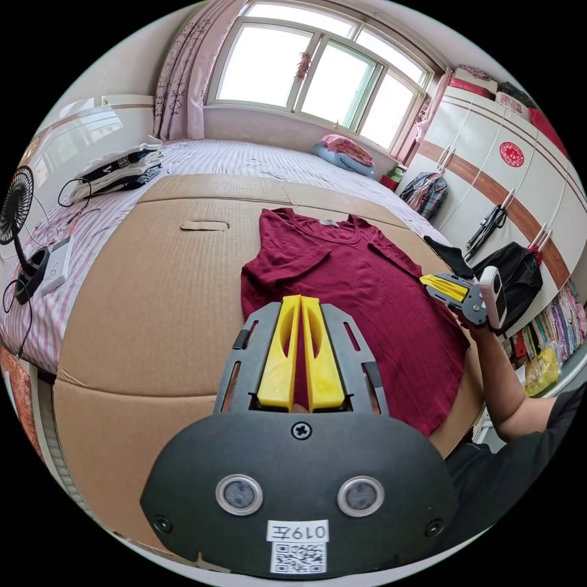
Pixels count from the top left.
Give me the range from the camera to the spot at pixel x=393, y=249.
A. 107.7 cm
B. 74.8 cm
B
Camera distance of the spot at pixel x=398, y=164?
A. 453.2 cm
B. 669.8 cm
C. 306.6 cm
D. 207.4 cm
C
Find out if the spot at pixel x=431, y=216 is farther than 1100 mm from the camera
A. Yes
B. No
A
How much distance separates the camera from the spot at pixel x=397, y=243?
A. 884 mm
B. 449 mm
A
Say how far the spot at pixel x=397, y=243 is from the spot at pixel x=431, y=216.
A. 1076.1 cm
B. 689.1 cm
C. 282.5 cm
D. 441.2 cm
C
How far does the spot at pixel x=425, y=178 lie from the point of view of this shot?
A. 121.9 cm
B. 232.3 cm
B
